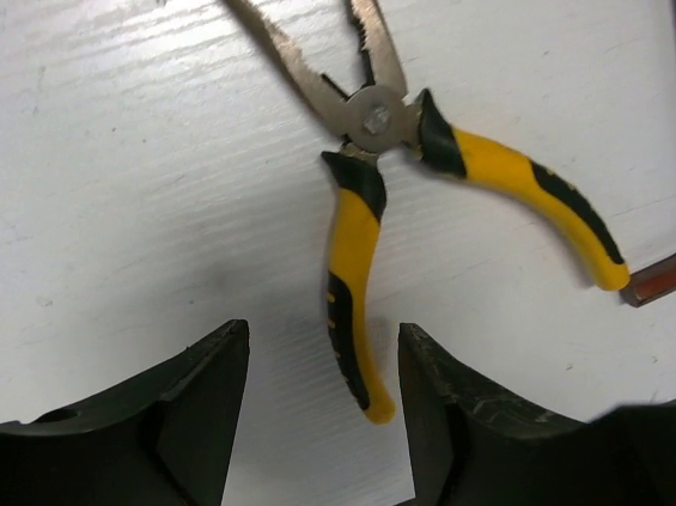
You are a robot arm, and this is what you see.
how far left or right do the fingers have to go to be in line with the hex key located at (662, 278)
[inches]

Right: 4.9 inches.

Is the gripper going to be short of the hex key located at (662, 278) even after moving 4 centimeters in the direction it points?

No.

